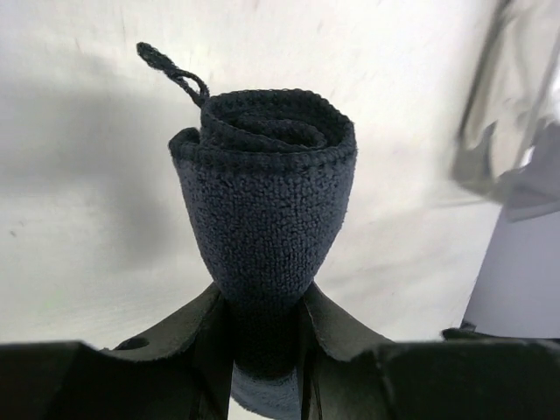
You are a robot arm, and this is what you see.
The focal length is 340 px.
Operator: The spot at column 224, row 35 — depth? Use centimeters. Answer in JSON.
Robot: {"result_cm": 21.6}
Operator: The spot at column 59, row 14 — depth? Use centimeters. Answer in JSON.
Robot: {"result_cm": 16.4}
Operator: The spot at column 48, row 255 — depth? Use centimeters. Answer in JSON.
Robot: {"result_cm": 19.5}
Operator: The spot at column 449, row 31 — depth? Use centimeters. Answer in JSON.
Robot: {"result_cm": 35.9}
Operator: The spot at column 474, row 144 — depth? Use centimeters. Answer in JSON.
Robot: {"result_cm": 43.8}
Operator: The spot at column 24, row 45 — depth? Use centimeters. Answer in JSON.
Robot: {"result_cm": 16.0}
